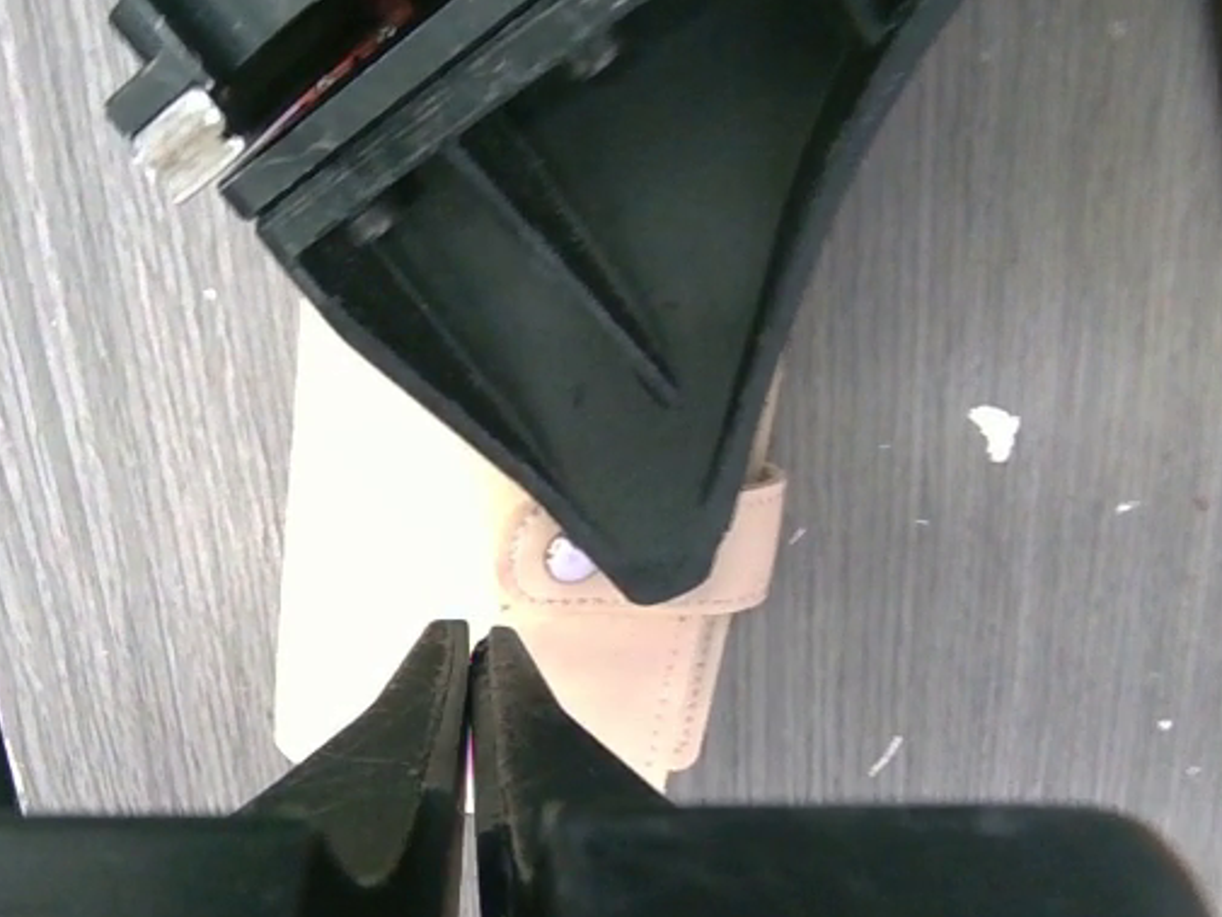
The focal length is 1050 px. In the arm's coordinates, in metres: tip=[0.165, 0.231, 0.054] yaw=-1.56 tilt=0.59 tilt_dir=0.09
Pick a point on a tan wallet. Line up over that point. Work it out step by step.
Tan wallet: pixel (424, 543)
Going straight down, the gripper lands at: (474, 592)
Gap right in the picture ≈ -0.009 m
Gap up in the picture ≈ 0.008 m
Picture right, in the arm's axes = (cos(yaw), sin(yaw)) = (cos(-1.56), sin(-1.56)) = (0.011, -1.000)
Picture up, in the arm's axes = (-sin(yaw), cos(yaw)) = (1.000, 0.011)
Move = gap right * picture right + gap up * picture up = -0.009 * (0.011, -1.000) + 0.008 * (1.000, 0.011) = (0.008, 0.009) m
Goal = tip + move = (0.165, 0.231) + (0.008, 0.009) = (0.173, 0.240) m
Length of the move = sqrt(0.008^2 + 0.009^2) = 0.012 m
Lined up already (within 0.02 m)? 0.012 < 0.02, so yes
